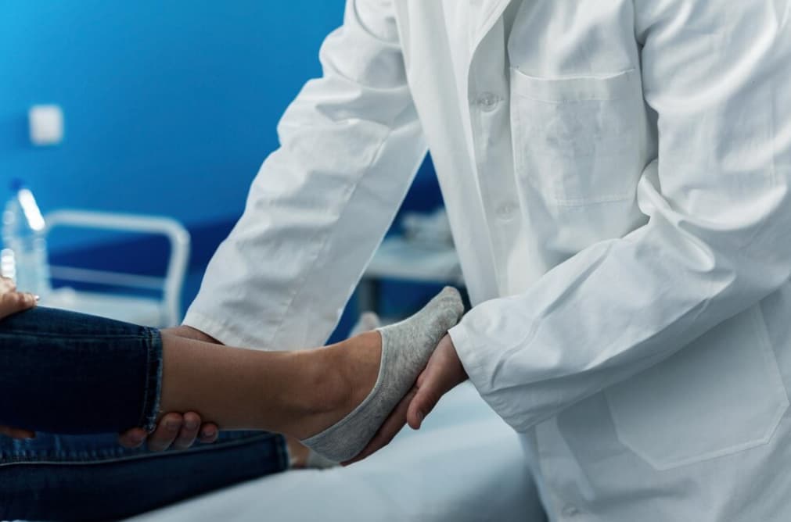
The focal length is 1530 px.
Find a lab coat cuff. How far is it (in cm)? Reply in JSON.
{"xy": [482, 374], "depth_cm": 156.9}
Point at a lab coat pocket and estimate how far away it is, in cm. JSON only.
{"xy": [703, 398], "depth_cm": 159.7}
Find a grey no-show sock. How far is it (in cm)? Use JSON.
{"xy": [391, 375], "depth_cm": 161.3}
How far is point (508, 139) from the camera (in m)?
1.637
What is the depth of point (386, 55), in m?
1.810
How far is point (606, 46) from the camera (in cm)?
152.7
